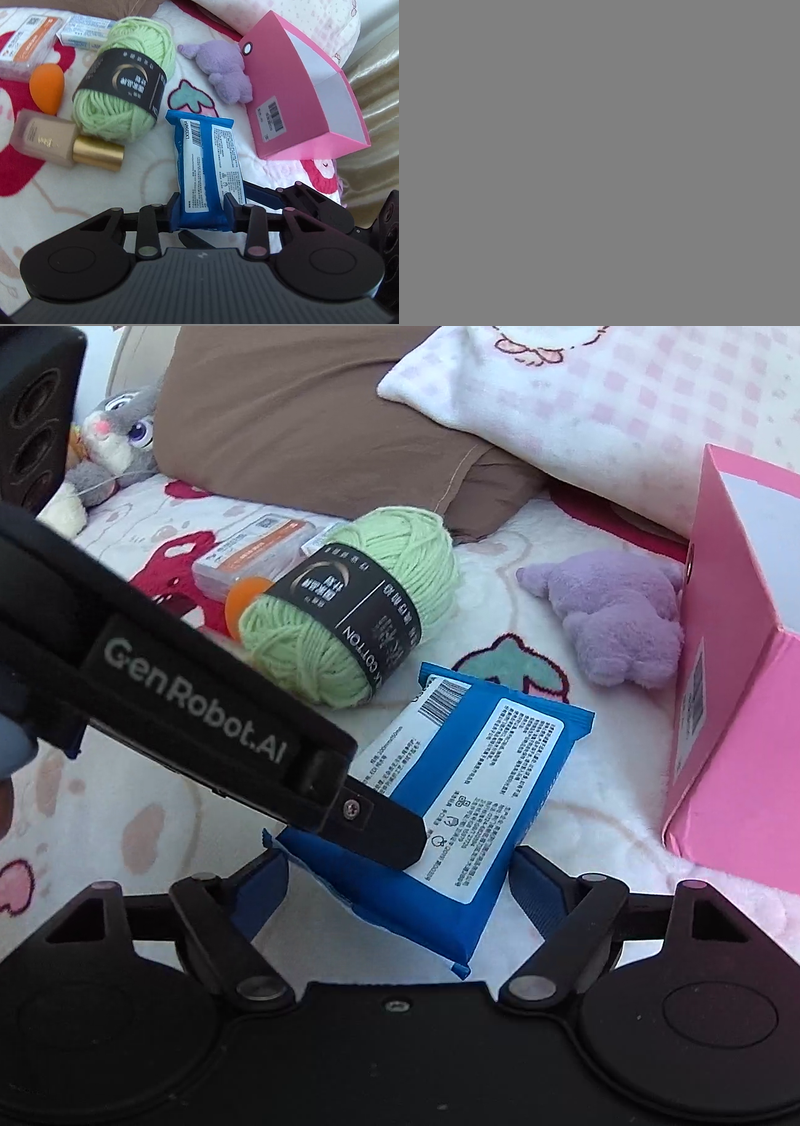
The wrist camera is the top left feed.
Q1. camera to the white patterned blanket near (62, 199) distance pls
A1. About 12.1 centimetres from the camera.

Q2. hey which is further back, the gold-capped beige bottle near (62, 144) or the open pink cardboard box near (299, 104)
A2. That would be the open pink cardboard box.

Q3. distance camera the flat blue wipes packet near (208, 159)
A3. 16.5 centimetres from the camera.

